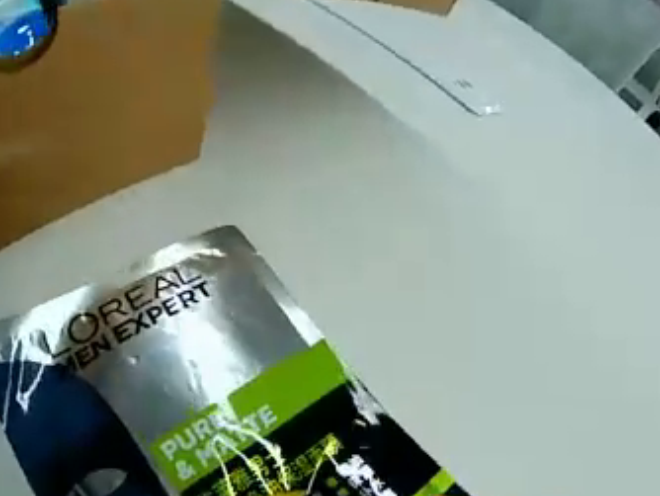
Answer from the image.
- pixel [374, 429] range from camera: 129 millimetres
- far object pixel [657, 95] vs pixel [208, 445]: pixel [657, 95]
- sensor-to-pixel [601, 489] distance: 140 millimetres
- lens-to-pixel [554, 315] distance: 199 millimetres
- est. distance pixel [378, 481] to pixel [601, 489]: 121 millimetres
- pixel [378, 481] observed depth: 117 millimetres
- pixel [6, 263] z-depth: 136 millimetres
